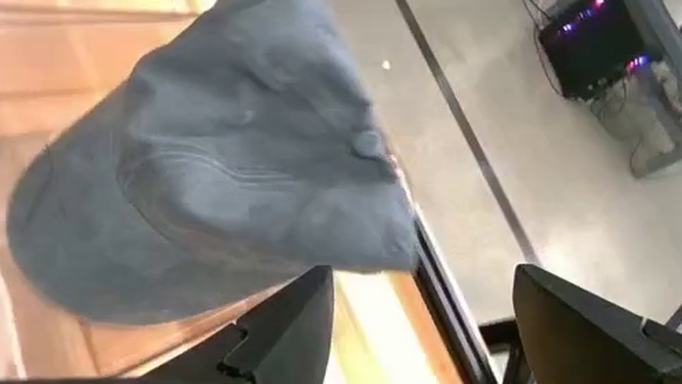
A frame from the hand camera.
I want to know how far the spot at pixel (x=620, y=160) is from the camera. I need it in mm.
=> It's roughly 2548 mm from the lens.
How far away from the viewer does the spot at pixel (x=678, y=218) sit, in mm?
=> Roughly 2639 mm from the viewpoint.
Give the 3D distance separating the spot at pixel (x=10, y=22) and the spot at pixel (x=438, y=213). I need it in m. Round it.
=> That's roughly 1.48 m.
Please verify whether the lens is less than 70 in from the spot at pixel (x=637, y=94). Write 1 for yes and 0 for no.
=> 0
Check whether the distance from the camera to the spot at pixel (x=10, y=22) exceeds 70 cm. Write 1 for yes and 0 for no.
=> 0
